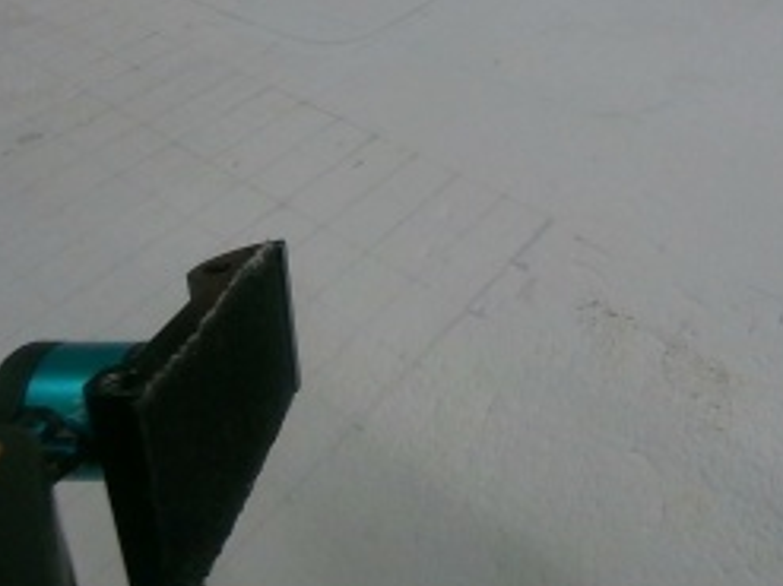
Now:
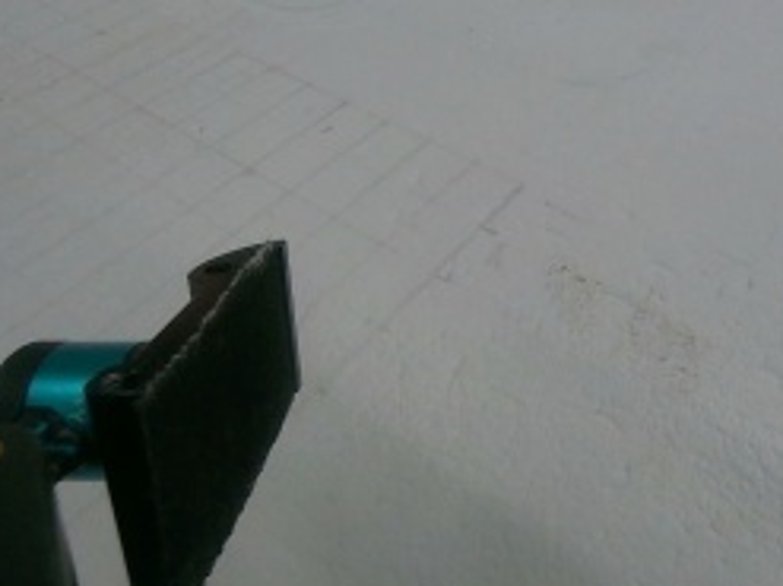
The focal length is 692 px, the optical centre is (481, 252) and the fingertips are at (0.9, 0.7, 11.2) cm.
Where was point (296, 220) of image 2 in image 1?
[329, 255]
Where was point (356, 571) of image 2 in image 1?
out of view
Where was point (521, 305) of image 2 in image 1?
[553, 341]
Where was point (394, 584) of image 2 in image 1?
out of view
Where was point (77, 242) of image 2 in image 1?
[117, 277]
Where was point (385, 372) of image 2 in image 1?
[420, 408]
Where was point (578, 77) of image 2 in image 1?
[604, 109]
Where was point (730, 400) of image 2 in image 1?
[765, 438]
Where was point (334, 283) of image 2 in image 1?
[368, 318]
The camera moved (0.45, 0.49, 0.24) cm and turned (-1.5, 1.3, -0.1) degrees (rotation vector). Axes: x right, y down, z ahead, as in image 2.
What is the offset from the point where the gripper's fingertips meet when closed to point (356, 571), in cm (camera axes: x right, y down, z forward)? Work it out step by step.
In image 1: out of view, so can't triangulate
Estimated depth ≈ 14.3 cm
Right of the camera = (x - centre x) * depth / focal length = (356 - 481) * 14.3 / 692 = -2.6 cm
Down from the camera = (y - centre y) * depth / focal length = (571 - 252) * 14.3 / 692 = 6.6 cm
Offset = (right, down, depth) - fingertips = (-2.6, 6.6, 14.3) - (0.9, 0.7, 11.2) = (-3.5, 5.9, 3.1) cm
Between the fingers? no
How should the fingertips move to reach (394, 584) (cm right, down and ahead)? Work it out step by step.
In image 1: out of view, so can't triangulate
Estimated depth ≈ 14.2 cm
Right of the camera = (x - centre x) * depth / focal length = (394 - 481) * 14.2 / 692 = -1.8 cm
Down from the camera = (y - centre y) * depth / focal length = (584 - 252) * 14.2 / 692 = 6.8 cm
Offset = (right, down, depth) - fingertips = (-1.8, 6.8, 14.2) - (0.9, 0.7, 11.2) = (-2.7, 6.1, 3.0) cm
Between the fingers? no
